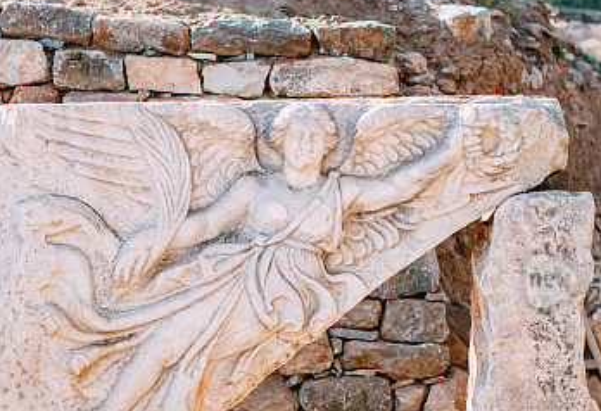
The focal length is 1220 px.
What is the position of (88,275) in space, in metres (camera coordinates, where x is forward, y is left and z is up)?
(3.82, 0.67, -0.22)

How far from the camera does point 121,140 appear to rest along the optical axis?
3886 mm

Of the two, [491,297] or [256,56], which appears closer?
[491,297]

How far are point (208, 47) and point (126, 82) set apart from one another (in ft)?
1.48

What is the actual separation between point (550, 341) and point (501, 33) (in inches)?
172

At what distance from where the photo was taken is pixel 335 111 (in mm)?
4027

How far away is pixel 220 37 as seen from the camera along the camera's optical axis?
629 centimetres

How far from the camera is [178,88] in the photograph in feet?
20.6

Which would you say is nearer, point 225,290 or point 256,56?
point 225,290

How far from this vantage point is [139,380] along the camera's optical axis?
3.81 meters

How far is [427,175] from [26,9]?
2927 mm

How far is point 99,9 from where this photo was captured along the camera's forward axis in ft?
22.0

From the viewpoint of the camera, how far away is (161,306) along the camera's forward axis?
12.6 ft

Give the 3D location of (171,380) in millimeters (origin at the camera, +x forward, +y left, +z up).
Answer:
(3851, 409, -558)

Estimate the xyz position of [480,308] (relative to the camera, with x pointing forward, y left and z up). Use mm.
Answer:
(4026, -587, -337)

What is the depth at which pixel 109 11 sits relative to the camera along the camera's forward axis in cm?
670

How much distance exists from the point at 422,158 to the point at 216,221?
2.29ft

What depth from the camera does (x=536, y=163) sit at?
13.2 feet

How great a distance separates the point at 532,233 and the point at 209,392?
1.15m

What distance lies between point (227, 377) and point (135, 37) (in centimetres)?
278

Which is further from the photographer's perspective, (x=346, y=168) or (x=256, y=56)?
(x=256, y=56)
